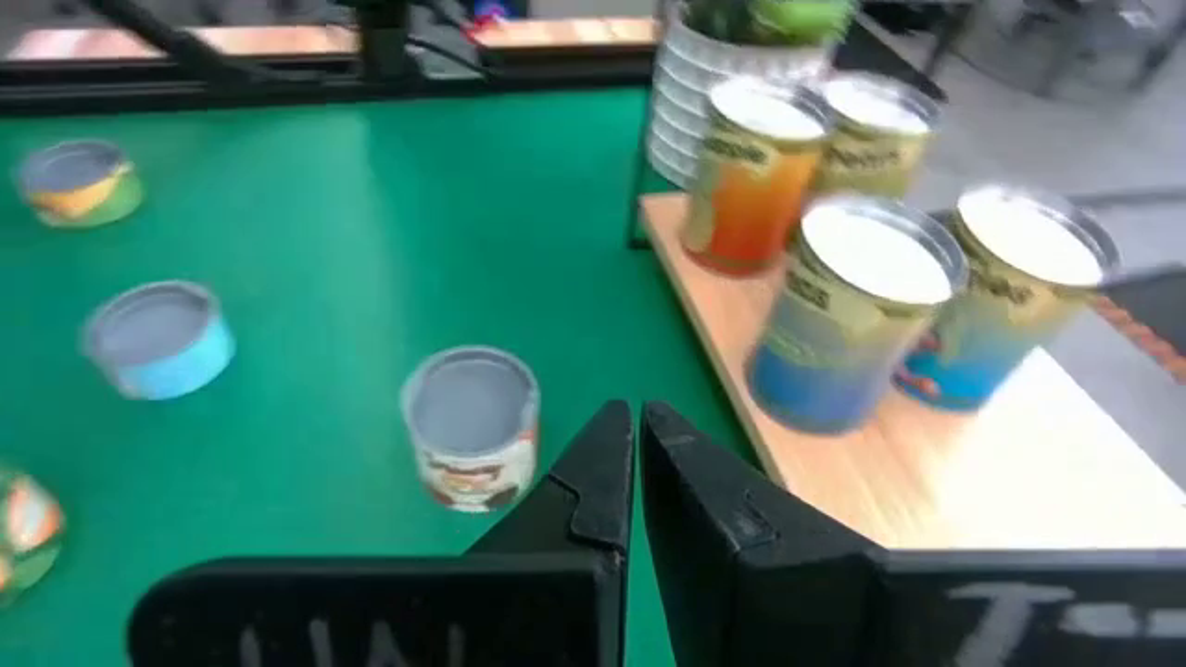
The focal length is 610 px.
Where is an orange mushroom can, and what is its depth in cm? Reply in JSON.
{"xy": [771, 119], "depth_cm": 31.7}
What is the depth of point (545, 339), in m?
0.387
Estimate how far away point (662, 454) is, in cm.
8.6
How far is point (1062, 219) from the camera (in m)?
0.284
